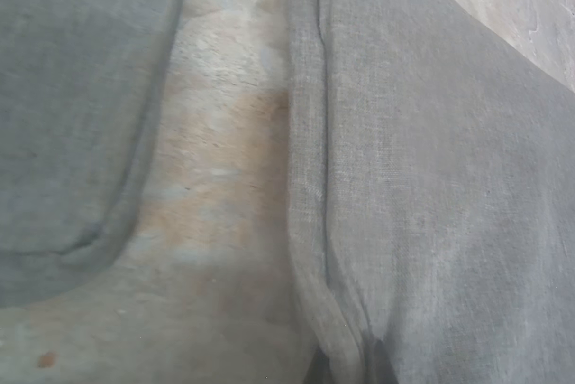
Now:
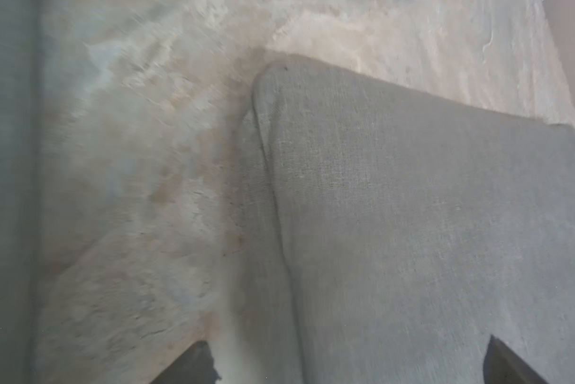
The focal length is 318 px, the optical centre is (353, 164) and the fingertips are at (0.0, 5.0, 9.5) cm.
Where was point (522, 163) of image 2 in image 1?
[565, 107]
